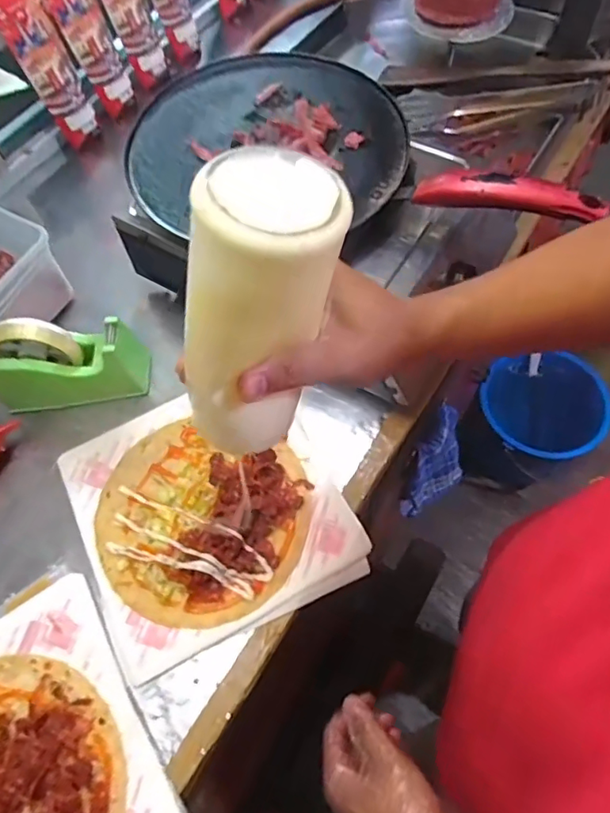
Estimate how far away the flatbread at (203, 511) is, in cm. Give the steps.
Endpoints: (94, 523), (310, 523)
Physical span ≈ 21.3 cm
Span in the image = 310 - 94 = 216 px
Focal length ≈ 540 px
Distance from the camera = focal length · physical span / span in the image = 540 · 21.3 / 216 = 53.2 cm
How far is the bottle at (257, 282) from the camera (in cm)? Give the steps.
Endpoints: (274, 148), (259, 452)
Physical span ≈ 16.1 cm
Span in the image = √((274 - 259)² + (452 - 148)²) = 304 px
Distance from the camera = focal length · physical span / span in the image = 540 · 16.1 / 304 = 28.6 cm
